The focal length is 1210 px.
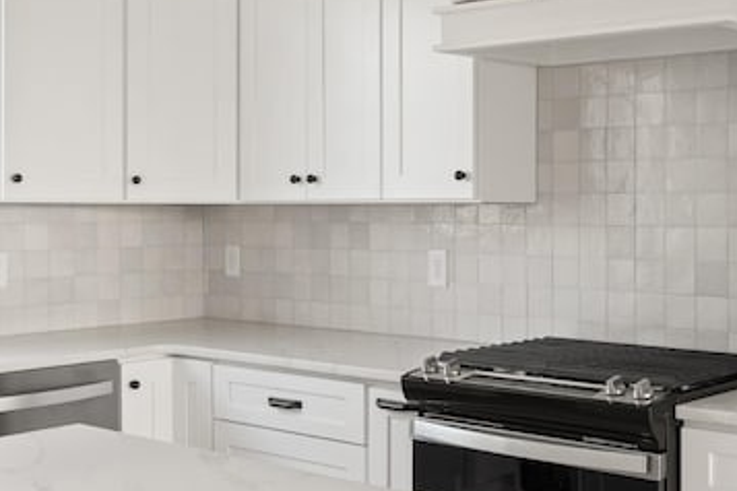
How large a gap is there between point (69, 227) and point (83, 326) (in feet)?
1.17

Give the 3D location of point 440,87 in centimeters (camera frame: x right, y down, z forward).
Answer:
(21, -45, 345)

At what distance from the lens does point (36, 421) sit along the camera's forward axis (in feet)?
11.7

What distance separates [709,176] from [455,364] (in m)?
0.88

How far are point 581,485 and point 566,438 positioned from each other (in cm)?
11

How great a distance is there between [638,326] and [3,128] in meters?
2.02

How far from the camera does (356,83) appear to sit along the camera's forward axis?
3685 mm

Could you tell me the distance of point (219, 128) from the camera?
4.05 meters

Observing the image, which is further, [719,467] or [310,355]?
[310,355]

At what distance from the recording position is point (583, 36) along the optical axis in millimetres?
2887

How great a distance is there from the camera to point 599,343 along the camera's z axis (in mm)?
3407

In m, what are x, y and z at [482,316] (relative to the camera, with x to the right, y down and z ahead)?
(0.36, 0.22, 3.79)

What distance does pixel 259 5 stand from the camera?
13.0 feet

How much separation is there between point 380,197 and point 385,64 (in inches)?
15.6

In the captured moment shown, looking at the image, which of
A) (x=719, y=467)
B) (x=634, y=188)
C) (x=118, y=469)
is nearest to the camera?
(x=118, y=469)

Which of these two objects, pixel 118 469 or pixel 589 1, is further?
pixel 589 1

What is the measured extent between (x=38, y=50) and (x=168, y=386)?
44.4 inches

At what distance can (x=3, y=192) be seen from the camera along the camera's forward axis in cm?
382

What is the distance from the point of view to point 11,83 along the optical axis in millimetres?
3803

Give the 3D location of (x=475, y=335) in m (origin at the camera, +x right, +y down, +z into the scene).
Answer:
(0.34, 0.28, 3.81)

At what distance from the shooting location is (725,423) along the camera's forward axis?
2.56 metres

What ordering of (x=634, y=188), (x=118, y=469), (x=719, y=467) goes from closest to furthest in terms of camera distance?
(x=118, y=469) → (x=719, y=467) → (x=634, y=188)

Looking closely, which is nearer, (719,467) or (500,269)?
(719,467)
